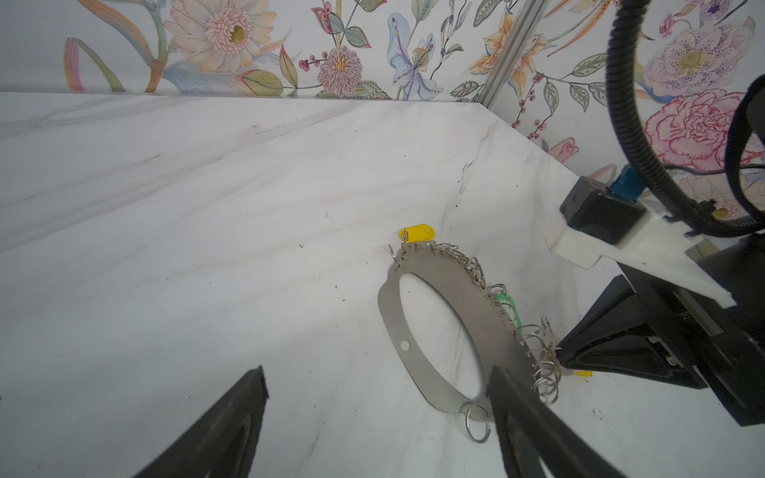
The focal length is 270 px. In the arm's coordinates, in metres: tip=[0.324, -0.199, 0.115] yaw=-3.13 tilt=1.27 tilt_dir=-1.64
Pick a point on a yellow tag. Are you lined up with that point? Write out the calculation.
Yellow tag: pixel (420, 233)
Where the gripper would land if it went straight down: (329, 447)
Offset right in the picture ~ 0.084 m
Offset up in the picture ~ 0.192 m
Picture right, in the arm's axes = (cos(yaw), sin(yaw)) = (cos(-3.13), sin(-3.13)) = (-1.000, -0.012)
Picture up, in the arm's axes = (-sin(yaw), cos(yaw)) = (0.012, -1.000)
Move = offset right * picture right + offset up * picture up = 0.084 * (-1.000, -0.012) + 0.192 * (0.012, -1.000) = (-0.082, -0.193) m
New position = tip + move = (0.324, -0.199) + (-0.082, -0.193) = (0.242, -0.392) m
Length of the move = sqrt((-0.082)**2 + (-0.193)**2) = 0.210 m
Lined up (within 0.02 m)? 0.210 >= 0.02, so no
